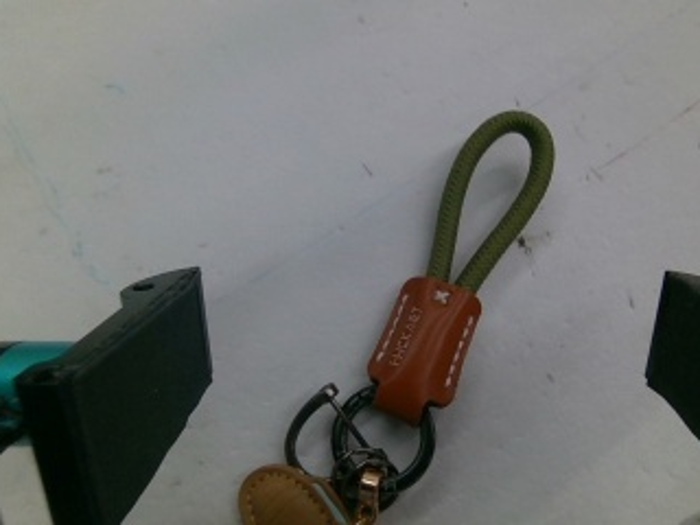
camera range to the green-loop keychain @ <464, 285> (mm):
137
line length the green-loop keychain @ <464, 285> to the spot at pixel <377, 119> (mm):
71
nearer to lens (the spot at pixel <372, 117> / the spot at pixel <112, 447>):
spot at pixel <112, 447>
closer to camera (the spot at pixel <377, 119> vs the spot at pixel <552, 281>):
spot at pixel <552, 281>
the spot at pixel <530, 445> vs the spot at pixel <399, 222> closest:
spot at pixel <530, 445>
